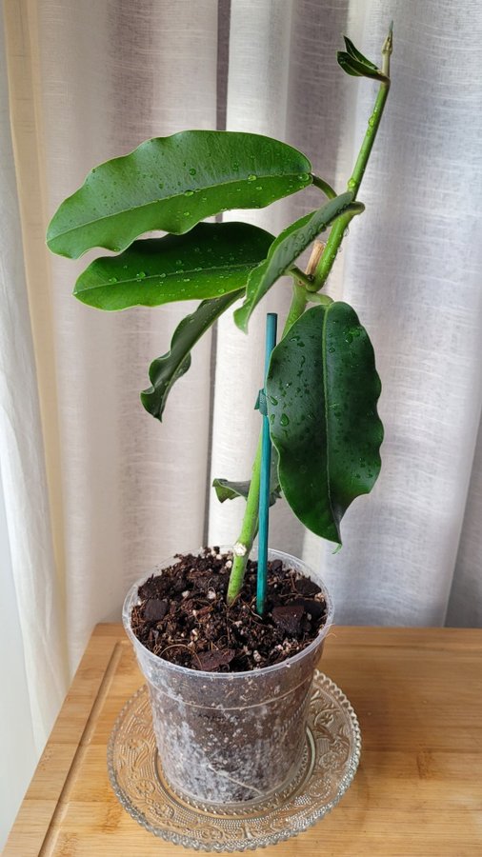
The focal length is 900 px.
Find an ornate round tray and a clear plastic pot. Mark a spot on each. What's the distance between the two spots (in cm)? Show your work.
Ornate round tray: pixel (237, 818), depth ≈ 56.9 cm
Clear plastic pot: pixel (230, 716), depth ≈ 54.9 cm
Offset in the image plane ≈ 7.1 cm
Depth offset = 56.9 − 54.9 = 2.0 cm
Total distance = √(offset in the image plane² + depth offset²) = √(7.1² + 2.0²) = 7.4 cm
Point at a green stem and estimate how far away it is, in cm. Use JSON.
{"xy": [298, 308], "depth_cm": 53.9}
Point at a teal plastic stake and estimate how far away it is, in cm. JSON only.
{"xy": [265, 478], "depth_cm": 55.4}
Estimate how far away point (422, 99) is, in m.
0.655
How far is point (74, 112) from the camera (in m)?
0.638
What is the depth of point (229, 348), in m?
0.708
